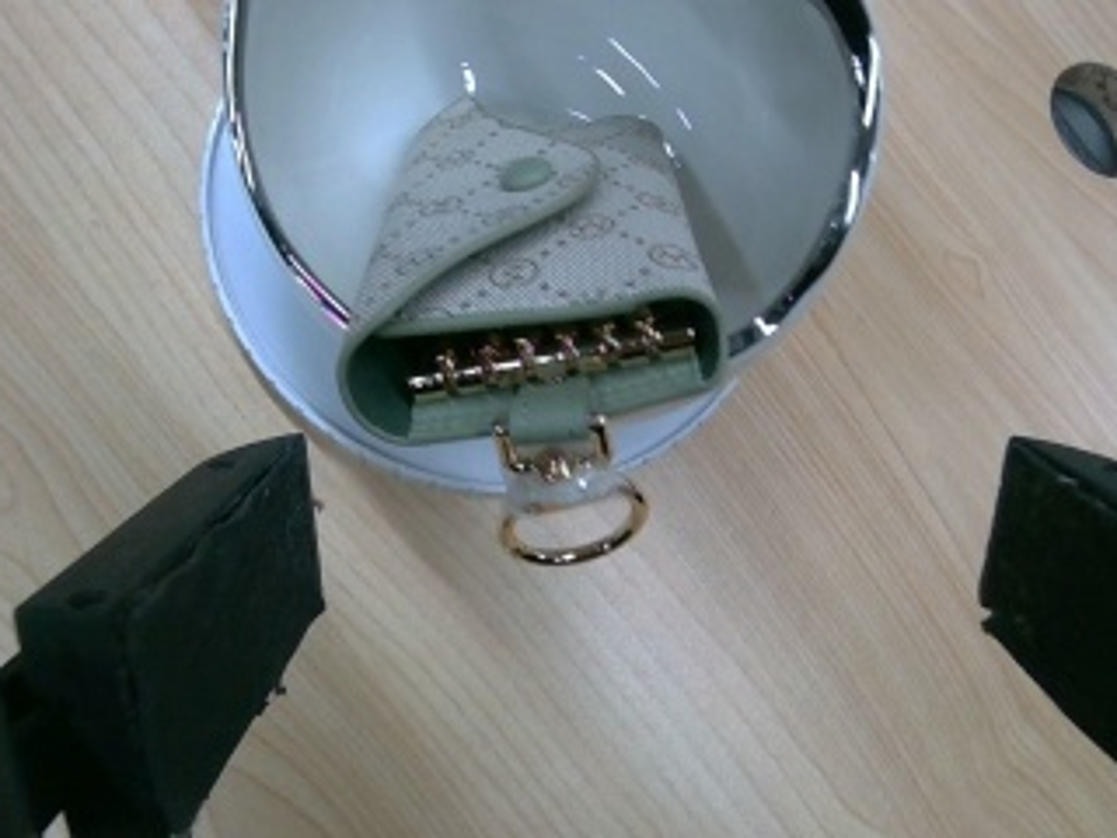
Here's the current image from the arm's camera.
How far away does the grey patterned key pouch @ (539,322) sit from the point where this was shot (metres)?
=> 0.121 m
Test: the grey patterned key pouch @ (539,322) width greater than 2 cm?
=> Yes
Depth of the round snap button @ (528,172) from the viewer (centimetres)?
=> 14.3 cm
